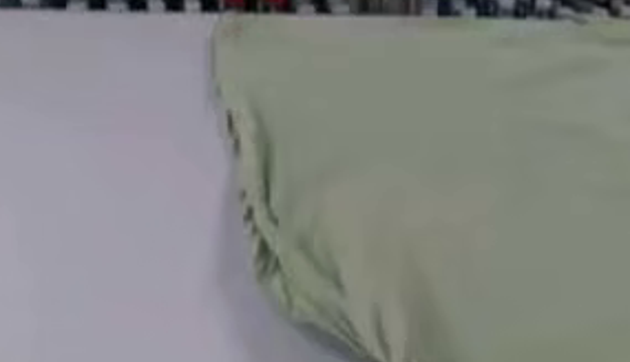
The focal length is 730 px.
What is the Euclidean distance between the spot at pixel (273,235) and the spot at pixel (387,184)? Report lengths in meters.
Roughly 0.079 m.
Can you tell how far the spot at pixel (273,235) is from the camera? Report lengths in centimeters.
Depth: 33.0 cm.
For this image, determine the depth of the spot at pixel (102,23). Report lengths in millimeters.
Depth: 609 mm.
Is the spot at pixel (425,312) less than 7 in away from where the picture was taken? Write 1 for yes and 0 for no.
0
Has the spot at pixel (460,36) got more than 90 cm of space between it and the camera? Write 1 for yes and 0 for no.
0
